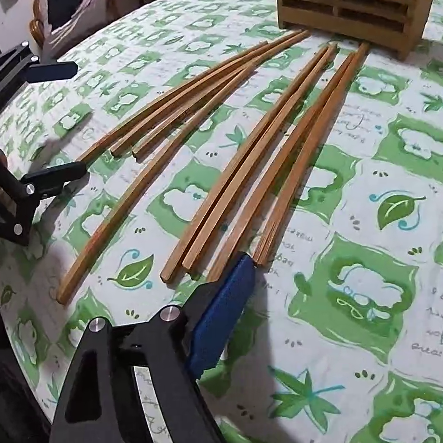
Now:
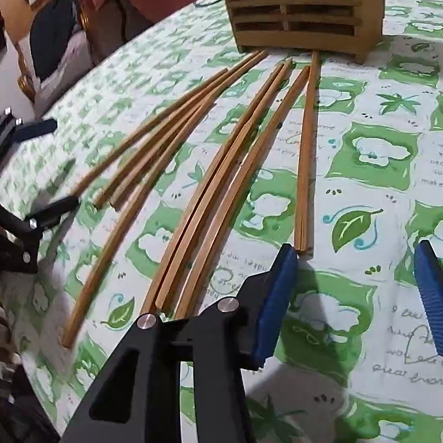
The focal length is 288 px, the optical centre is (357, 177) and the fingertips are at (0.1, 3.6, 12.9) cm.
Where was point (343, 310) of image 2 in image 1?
[387, 287]
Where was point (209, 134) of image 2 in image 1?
[251, 100]
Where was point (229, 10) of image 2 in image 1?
out of view
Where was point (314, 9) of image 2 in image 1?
[367, 0]
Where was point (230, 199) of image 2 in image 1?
[276, 167]
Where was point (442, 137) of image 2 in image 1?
out of view
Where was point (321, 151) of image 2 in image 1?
[368, 134]
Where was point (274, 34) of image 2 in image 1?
[322, 17]
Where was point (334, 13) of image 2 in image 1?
[386, 8]
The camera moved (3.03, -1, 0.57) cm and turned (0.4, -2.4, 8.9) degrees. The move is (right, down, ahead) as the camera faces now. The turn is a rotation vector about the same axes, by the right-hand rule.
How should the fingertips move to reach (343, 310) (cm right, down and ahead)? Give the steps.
In image 1: (387, 287)
Lens distortion: significant, but it mostly cancels in the depth
Without the rotation = (387, 287) rotated by (-0.4, 2.4, -8.9) degrees = (416, 283)
Parallax in x = 416 − 343 = 73 px
Pixels from centre = 416 − 357 = 59 px
Depth = (focal length × move right − pixels from centre × move ahead) / parallax = (288 × 3.03 − 59 × 0.57) / 73 = (872.64 − 33.63) / 73 = 839.01 / 73 = 11.5 cm
Right of the camera ≈ -0.6 cm
Down from the camera ≈ 5.7 cm
From the fingertips = (right, down, depth) − fingertips = (-0.6, 5.7, 11.5) − (0.1, 3.6, 12.9) = (-0.7, 2.1, -1.4) cm
Between the fingers? maybe
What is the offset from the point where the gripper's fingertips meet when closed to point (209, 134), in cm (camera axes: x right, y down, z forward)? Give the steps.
In image 1: (251, 100)
Lens distortion: too large to triangulate
Depth by eye ≈ 18.1 cm
Right of the camera ≈ -10.3 cm
Down from the camera ≈ -3.0 cm
From the fingertips = (right, down, depth) − fingertips = (-10.3, -3.0, 18.1) − (0.1, 3.6, 12.9) = (-10.4, -6.6, 5.2) cm
Between the fingers? no
